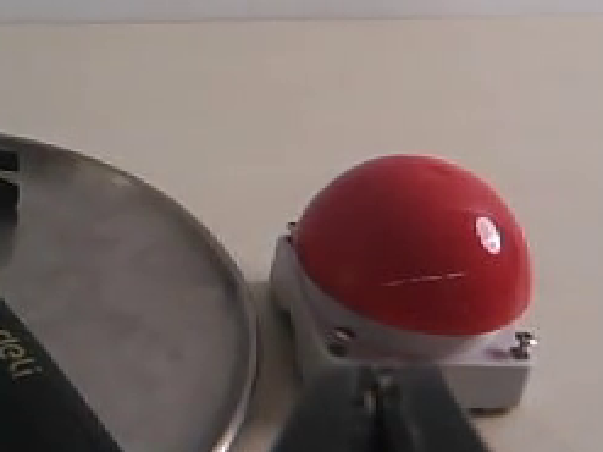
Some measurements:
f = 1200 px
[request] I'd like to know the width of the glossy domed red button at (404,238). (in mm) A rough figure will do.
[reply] 87
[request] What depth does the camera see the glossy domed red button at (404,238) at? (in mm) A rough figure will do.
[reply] 439
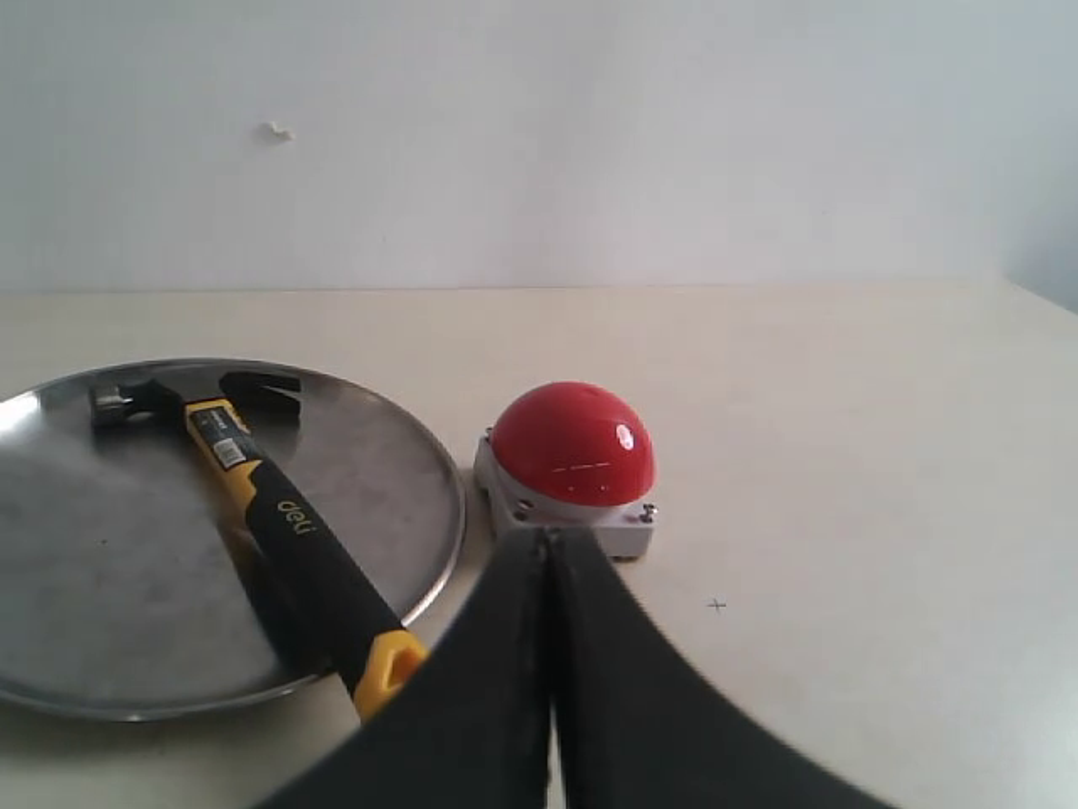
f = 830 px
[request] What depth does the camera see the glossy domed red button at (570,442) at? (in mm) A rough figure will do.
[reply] 442
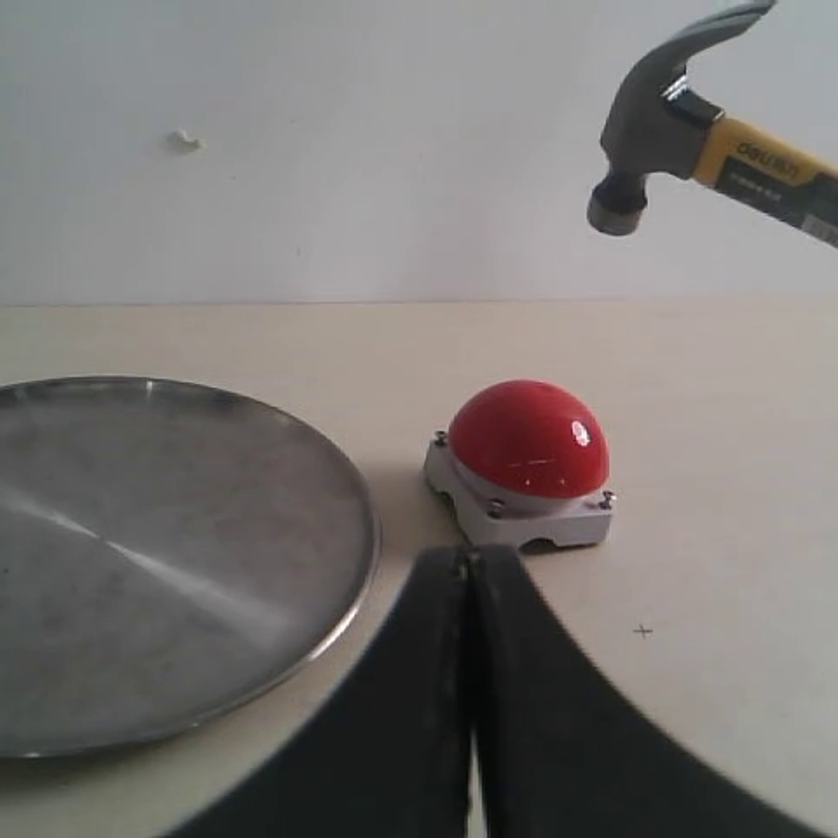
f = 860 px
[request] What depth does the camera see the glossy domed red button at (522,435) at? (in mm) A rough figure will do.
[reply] 451
